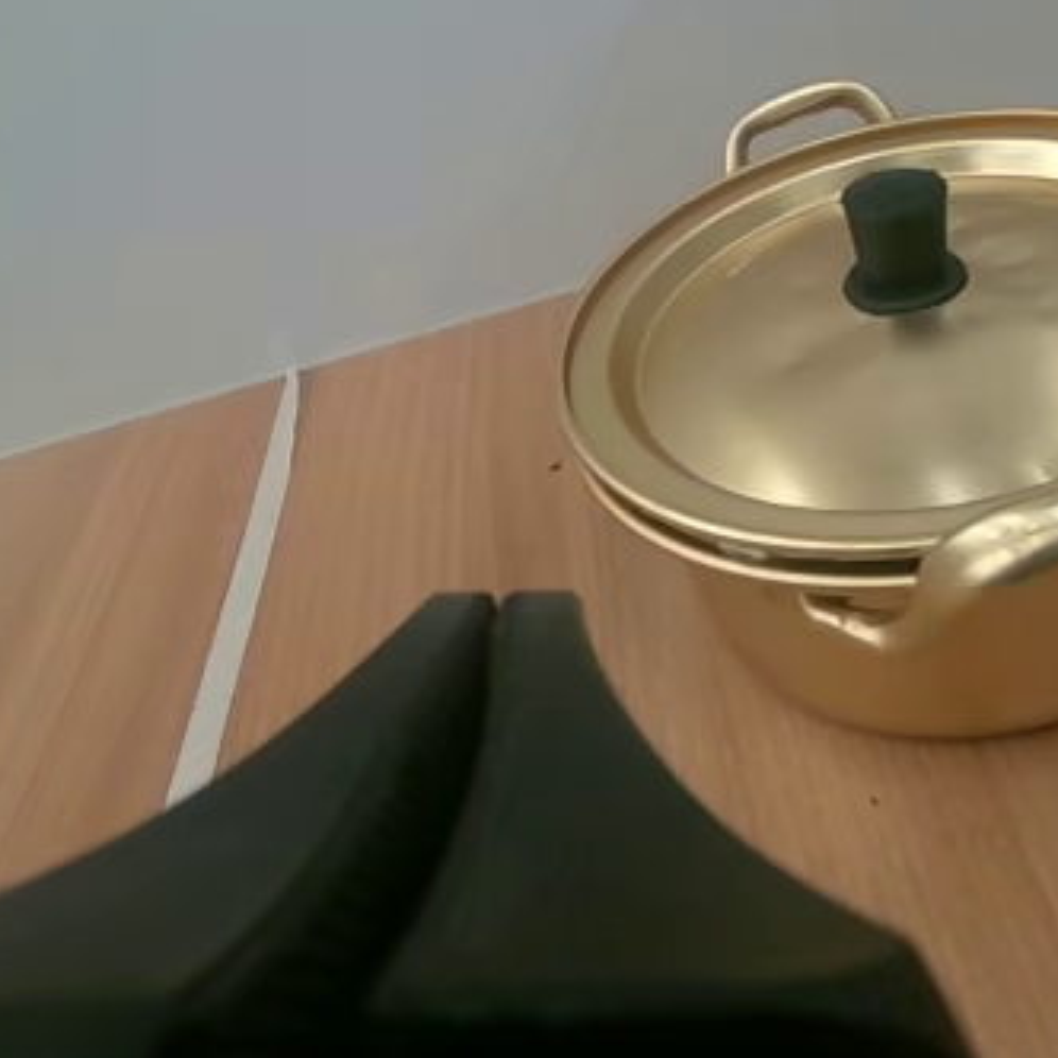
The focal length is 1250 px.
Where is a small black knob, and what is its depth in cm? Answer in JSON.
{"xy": [897, 208], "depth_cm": 27.0}
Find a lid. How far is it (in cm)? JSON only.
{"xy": [913, 320], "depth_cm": 27.4}
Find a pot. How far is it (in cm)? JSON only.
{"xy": [948, 384], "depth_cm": 25.7}
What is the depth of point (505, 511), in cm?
39.8
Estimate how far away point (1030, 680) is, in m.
0.251
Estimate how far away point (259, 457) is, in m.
0.469
